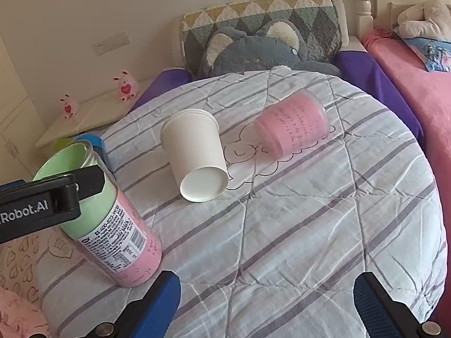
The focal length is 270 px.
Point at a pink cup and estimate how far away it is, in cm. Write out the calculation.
Location: (293, 123)
Edges: (280, 101), (306, 147)
Size in the image = √((306 − 280)² + (147 − 101)²) = 53 px
Real size ≈ 5.8 cm
Distance from the camera = focal length × real size ÷ size in the image = 270 × 5.8 ÷ 53 = 29.5 cm
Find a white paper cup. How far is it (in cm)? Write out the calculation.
Location: (190, 137)
Edges: (170, 163), (221, 146)
Size in the image = √((221 − 170)² + (163 − 146)²) = 54 px
Real size ≈ 5.7 cm
Distance from the camera = focal length × real size ÷ size in the image = 270 × 5.7 ÷ 54 = 28.5 cm
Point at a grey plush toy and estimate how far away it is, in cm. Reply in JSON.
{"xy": [276, 43], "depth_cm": 84.3}
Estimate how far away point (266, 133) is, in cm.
28.4
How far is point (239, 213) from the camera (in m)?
0.26
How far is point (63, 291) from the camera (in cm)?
23.0
